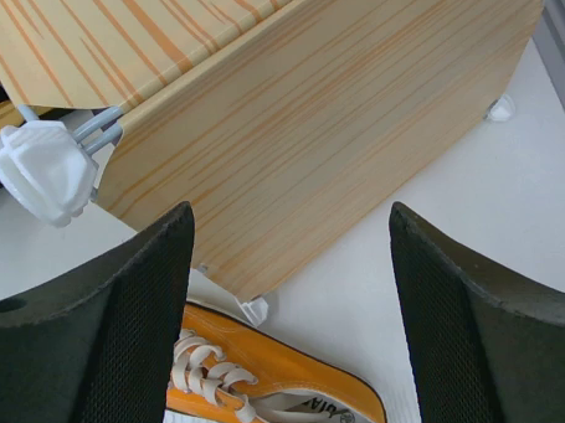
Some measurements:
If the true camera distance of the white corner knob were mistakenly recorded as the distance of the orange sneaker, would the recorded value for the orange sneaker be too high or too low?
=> too low
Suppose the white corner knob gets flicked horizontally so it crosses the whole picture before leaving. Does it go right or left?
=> right
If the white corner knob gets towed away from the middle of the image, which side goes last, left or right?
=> right
